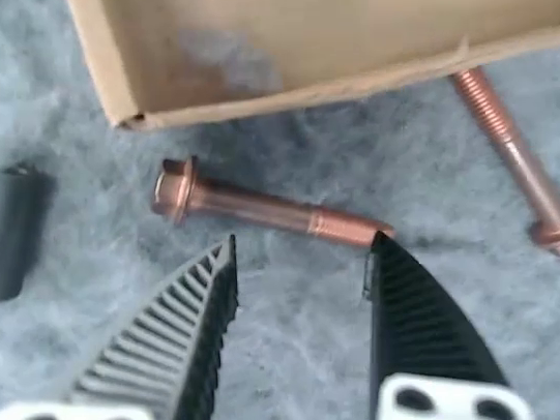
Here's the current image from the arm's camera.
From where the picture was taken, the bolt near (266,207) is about 13.5 cm away.
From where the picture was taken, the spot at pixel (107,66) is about 8.9 cm away.
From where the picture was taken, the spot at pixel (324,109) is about 13.8 cm away.
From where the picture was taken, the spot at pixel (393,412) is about 7.4 cm away.
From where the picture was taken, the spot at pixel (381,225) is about 14.7 cm away.
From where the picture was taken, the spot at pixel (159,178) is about 12.8 cm away.
